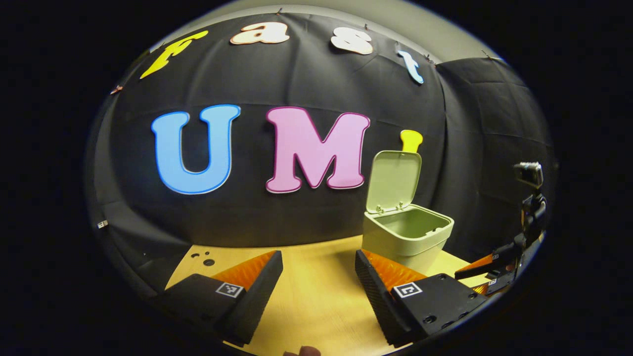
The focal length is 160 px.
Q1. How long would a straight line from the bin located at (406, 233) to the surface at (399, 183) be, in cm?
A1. Approximately 20.5 centimeters.

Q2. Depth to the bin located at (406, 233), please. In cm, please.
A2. About 45.4 centimeters from the camera.

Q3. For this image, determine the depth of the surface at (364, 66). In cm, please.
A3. Around 44.3 centimeters.

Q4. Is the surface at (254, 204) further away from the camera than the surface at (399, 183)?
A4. Yes

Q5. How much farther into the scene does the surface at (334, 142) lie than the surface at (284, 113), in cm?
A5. Roughly 7.7 centimeters.

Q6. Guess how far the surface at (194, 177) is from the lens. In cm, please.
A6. Its depth is about 38.1 centimeters.

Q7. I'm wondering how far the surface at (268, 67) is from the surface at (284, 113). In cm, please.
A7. Straight line: 20.5 centimeters.

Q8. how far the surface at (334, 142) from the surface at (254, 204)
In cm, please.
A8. ~35.3 centimeters

